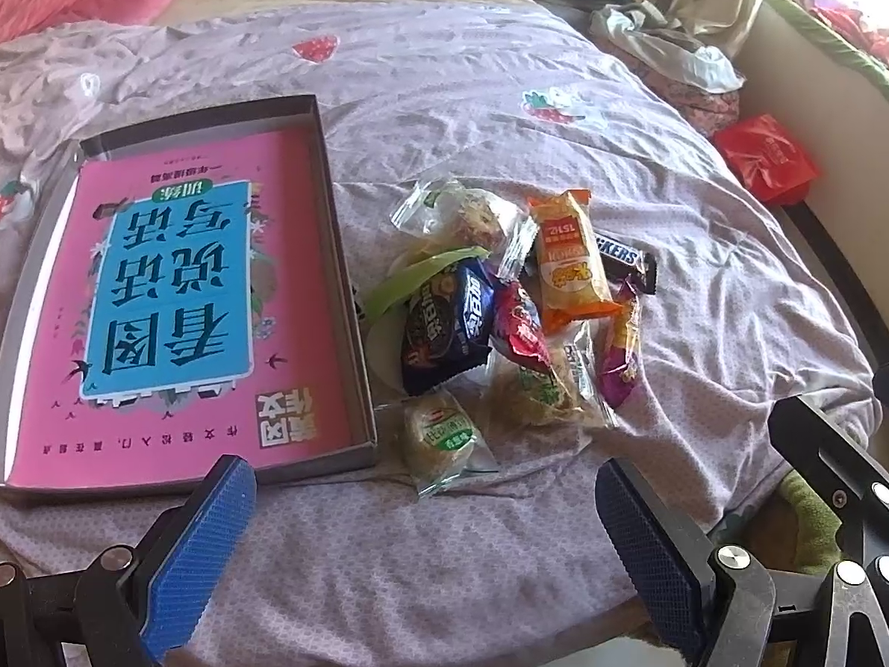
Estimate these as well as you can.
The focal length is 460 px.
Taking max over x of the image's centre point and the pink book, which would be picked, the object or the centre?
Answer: the centre
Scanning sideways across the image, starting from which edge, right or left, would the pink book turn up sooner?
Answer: left
